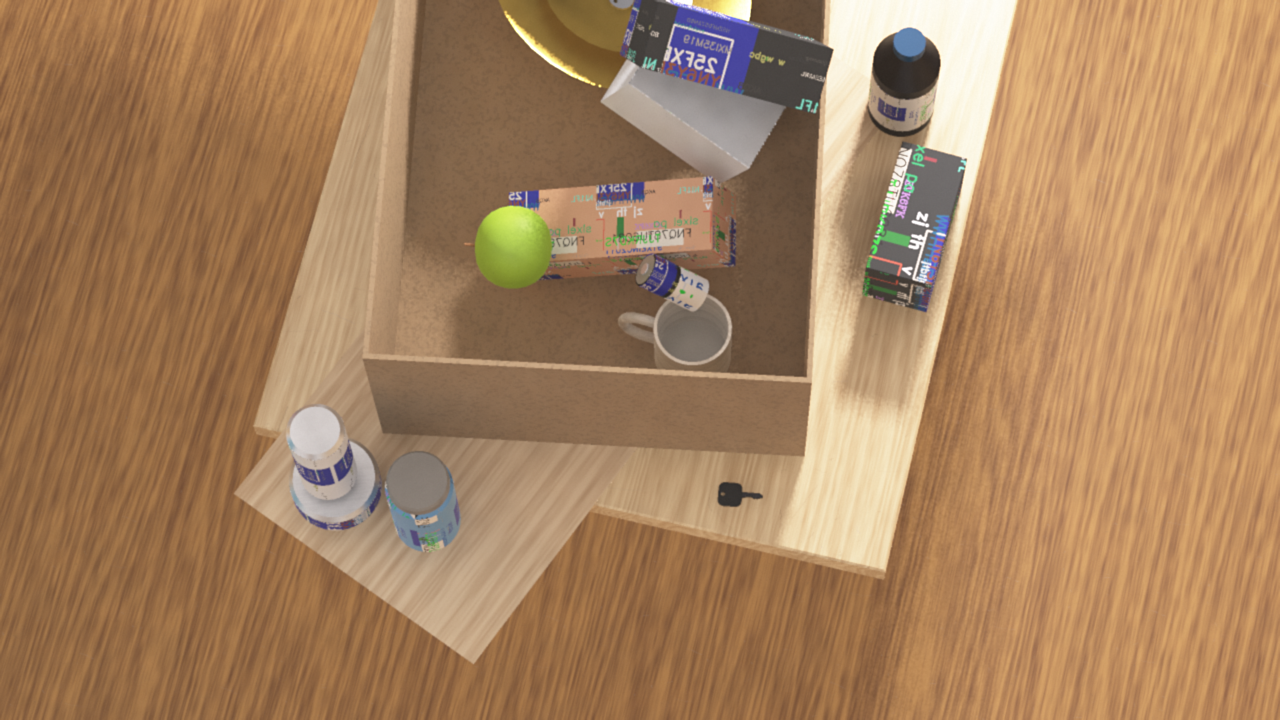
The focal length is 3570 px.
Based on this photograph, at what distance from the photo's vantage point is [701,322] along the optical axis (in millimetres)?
3411

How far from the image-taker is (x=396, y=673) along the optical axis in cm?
418.3

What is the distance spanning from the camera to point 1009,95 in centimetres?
440.7

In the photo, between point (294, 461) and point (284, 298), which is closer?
point (294, 461)

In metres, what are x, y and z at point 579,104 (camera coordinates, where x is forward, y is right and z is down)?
(3.490, -0.059, -0.249)

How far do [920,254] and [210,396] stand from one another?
1229 mm

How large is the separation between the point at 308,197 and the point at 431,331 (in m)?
0.998

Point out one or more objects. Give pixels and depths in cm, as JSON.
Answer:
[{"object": "jar", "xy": [422, 501], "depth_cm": 322.6}, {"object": "box", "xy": [914, 226], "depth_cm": 336.6}]

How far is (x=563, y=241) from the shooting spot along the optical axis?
3.353m

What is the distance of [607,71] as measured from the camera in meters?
3.378

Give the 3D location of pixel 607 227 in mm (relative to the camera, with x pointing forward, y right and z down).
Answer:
(3340, -30, -124)

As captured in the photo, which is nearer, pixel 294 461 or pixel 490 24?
pixel 294 461

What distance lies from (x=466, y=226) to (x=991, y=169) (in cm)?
110.7

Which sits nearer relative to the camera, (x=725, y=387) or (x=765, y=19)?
(x=725, y=387)

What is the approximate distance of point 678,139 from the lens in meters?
3.333

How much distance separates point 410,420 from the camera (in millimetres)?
3344

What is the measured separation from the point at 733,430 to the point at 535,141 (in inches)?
14.76

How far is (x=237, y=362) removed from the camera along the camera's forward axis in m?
4.310
